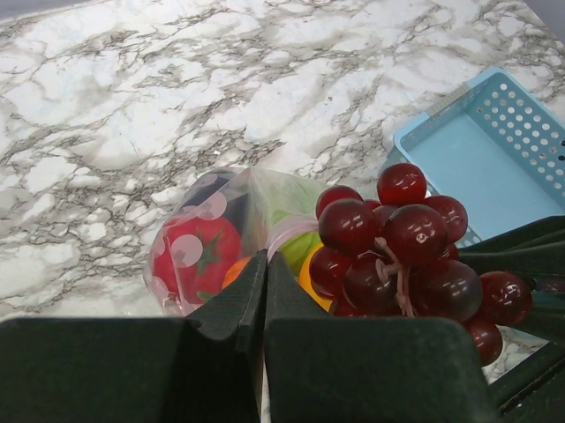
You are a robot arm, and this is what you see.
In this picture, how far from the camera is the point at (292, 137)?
47.3 cm
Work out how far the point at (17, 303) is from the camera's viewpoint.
36.1 cm
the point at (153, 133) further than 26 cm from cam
yes
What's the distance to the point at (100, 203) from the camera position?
40.9 cm
